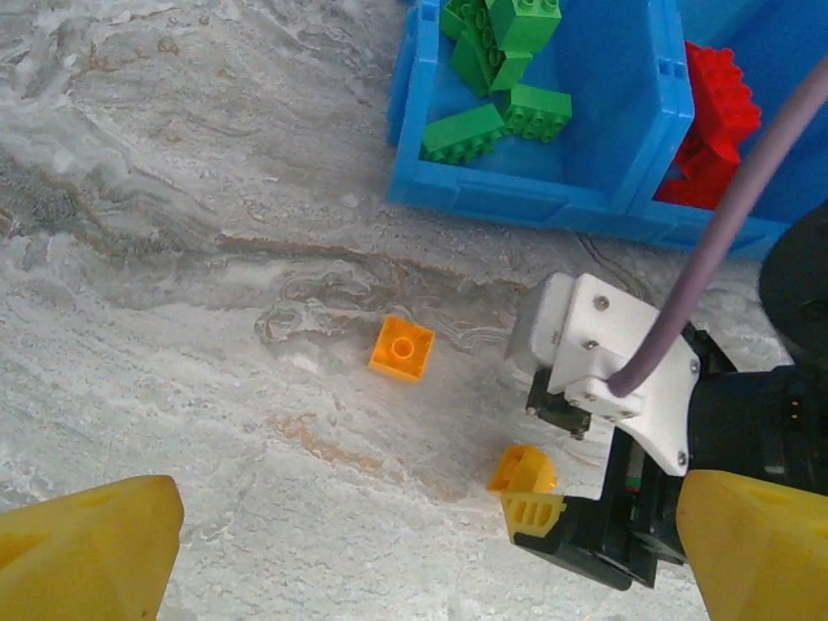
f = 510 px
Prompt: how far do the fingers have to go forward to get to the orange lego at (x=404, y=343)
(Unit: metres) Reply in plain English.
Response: The orange lego at (x=404, y=343) lies ahead of the gripper tips, along the gripper axis, by 0.200 m.

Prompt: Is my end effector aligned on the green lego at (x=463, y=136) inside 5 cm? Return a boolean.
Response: true

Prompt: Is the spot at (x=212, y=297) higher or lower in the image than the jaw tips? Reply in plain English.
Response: The spot at (x=212, y=297) is higher in the image.

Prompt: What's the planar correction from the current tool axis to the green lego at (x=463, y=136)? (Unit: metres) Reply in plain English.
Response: Aligning the claw with the green lego at (x=463, y=136) in the gripper frame takes 0.024 m right and 0.031 m up.

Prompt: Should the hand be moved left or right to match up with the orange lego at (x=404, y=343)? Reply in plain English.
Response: With respect to the fingers, the orange lego at (x=404, y=343) is located on the left.

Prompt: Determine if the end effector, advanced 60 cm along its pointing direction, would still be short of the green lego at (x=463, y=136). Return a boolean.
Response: false

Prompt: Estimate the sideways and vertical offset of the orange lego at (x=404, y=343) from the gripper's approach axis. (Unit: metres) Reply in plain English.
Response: The in-plane displacement from the gripper axis to the orange lego at (x=404, y=343) amounts to 0.013 m left and 0.078 m down.

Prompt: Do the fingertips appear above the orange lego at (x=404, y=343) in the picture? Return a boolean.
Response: False.

